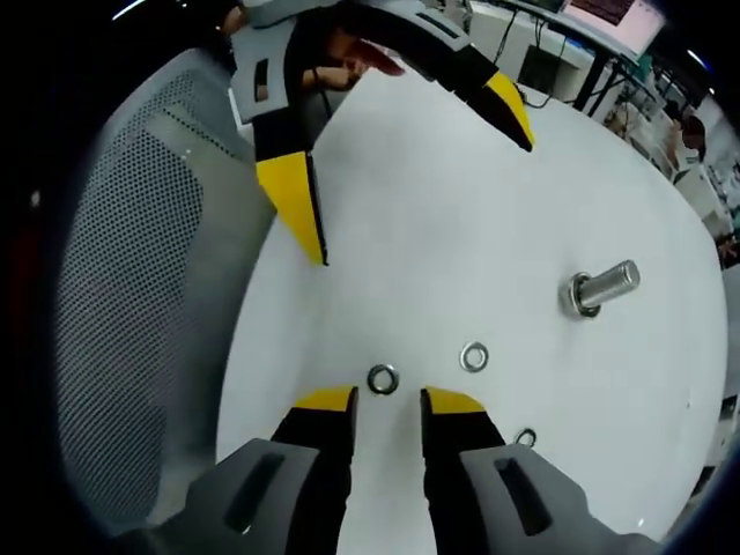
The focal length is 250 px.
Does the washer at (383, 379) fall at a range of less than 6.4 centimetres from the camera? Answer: Nope.
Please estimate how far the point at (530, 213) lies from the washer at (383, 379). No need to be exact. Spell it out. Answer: Seventeen centimetres.
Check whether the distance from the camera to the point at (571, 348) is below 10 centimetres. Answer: Nope.
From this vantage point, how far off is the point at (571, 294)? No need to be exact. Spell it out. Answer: Thirteen centimetres.
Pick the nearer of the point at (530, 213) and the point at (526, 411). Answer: The point at (526, 411).
